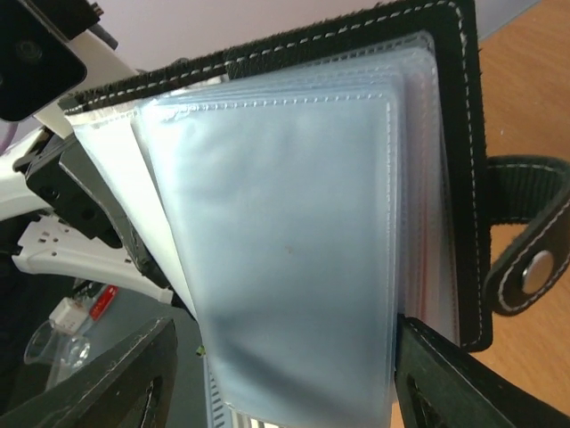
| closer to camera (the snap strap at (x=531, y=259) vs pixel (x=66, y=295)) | The snap strap at (x=531, y=259). |
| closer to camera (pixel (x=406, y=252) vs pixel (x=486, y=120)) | Pixel (x=406, y=252). |
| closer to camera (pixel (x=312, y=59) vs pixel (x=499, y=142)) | Pixel (x=312, y=59). |
